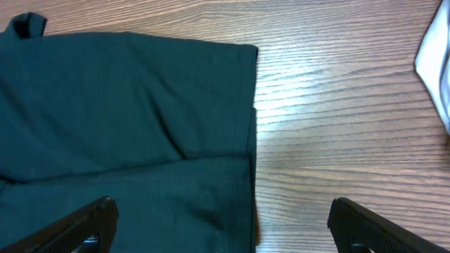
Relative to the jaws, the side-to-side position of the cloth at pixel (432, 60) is 221mm to the right.
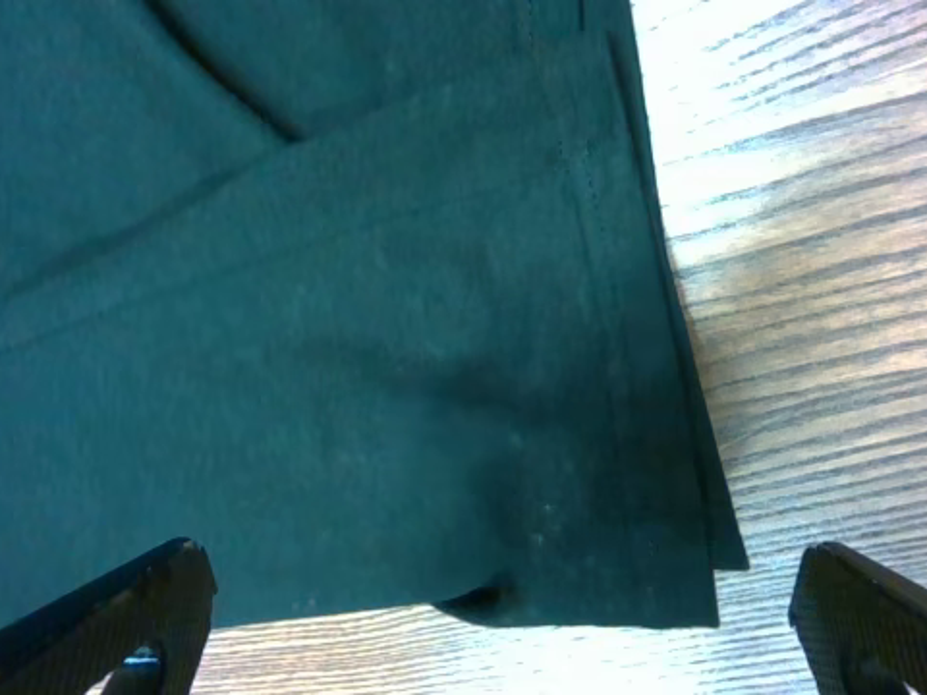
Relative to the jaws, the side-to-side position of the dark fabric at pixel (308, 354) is 62mm to the left.
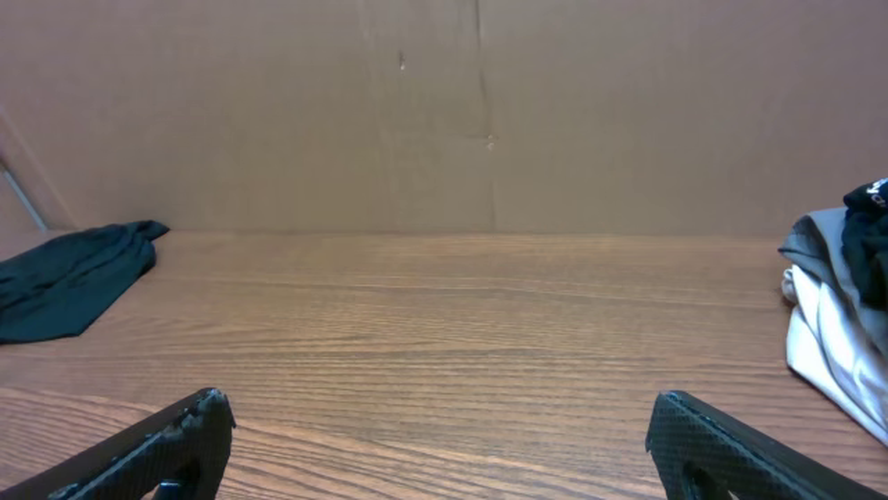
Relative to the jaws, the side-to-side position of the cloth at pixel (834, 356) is 279mm to the right.
